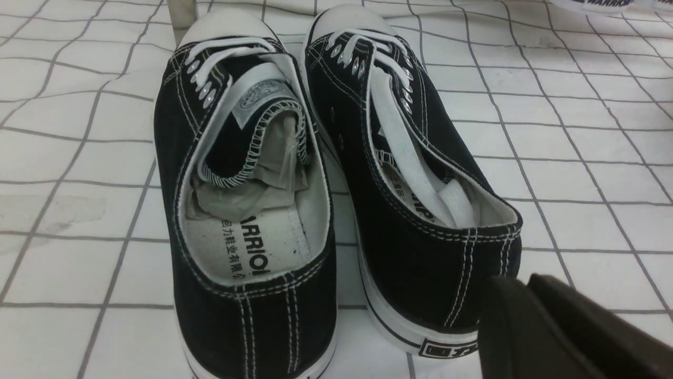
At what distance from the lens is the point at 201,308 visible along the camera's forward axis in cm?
15.8

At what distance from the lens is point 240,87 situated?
0.219 meters

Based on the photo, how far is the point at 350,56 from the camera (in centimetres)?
26.7

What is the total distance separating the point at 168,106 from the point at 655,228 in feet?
0.971

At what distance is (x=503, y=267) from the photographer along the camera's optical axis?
0.575ft

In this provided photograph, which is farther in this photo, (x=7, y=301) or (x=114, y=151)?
(x=114, y=151)

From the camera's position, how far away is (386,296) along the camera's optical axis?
0.685 feet

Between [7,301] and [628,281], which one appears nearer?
[7,301]

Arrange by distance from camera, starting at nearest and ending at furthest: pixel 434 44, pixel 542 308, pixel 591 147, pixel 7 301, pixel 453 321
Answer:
1. pixel 542 308
2. pixel 453 321
3. pixel 7 301
4. pixel 591 147
5. pixel 434 44

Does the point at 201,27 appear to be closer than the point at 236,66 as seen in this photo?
No

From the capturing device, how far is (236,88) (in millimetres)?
219

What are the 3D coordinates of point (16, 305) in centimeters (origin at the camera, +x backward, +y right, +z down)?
(-22.1, -15.0, 5.1)

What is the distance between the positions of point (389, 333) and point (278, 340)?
7.7 centimetres

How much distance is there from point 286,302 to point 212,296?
0.077 feet

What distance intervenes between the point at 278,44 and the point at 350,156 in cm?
11.4

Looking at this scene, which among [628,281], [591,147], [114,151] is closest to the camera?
[628,281]

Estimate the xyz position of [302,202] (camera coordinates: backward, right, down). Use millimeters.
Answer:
(-236, -18, 4)

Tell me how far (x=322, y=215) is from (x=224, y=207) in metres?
0.055

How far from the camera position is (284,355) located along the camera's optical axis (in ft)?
0.537

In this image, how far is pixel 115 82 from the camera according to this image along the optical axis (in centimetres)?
34.6

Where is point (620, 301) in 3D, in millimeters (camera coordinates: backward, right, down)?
(-252, 148, 56)

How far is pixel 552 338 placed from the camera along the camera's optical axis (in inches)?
3.56

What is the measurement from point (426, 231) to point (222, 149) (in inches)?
3.78
